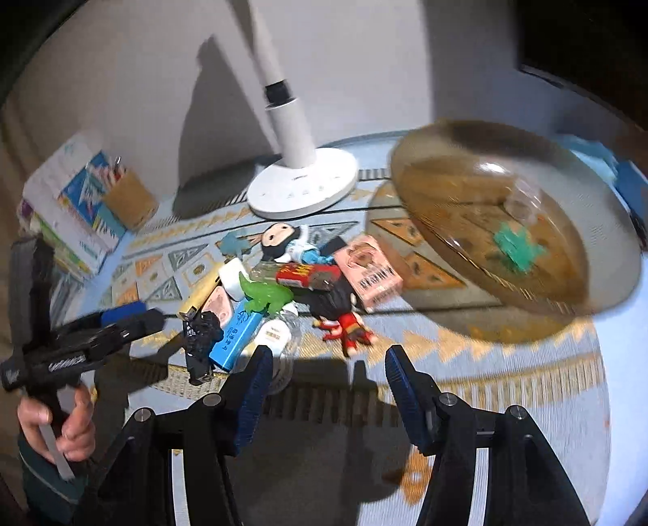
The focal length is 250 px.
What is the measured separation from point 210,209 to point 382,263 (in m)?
0.303

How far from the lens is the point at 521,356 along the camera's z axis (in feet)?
0.469

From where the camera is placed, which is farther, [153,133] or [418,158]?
[153,133]

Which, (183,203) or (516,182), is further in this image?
(183,203)

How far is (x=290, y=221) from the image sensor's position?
0.286 metres

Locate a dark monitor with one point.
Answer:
(587, 41)

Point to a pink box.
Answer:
[375,275]

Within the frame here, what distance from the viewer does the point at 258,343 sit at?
189mm

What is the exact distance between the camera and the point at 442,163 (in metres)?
0.241

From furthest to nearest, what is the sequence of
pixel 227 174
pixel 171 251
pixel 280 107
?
pixel 227 174
pixel 171 251
pixel 280 107

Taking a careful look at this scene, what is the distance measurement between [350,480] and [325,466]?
0.067 feet

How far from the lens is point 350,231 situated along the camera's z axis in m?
0.254

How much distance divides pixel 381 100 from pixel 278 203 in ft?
0.737

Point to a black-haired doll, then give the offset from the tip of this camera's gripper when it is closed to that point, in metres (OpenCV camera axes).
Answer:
[282, 241], offset (-0.041, -0.078, 0.092)

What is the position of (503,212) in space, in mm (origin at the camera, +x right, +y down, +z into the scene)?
(198, -83, 219)

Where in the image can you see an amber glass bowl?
(506,227)

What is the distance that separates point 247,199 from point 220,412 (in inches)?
13.16

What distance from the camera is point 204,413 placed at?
0.067m

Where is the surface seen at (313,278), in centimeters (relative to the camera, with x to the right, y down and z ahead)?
(-0.9, -0.6, 17.8)

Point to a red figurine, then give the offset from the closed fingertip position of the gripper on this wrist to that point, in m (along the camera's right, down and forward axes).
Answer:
(348, 328), offset (0.015, -0.007, 0.049)

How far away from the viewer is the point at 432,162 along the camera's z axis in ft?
0.778

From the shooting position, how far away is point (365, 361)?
0.177m

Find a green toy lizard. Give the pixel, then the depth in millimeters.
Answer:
[265,297], 201 millimeters
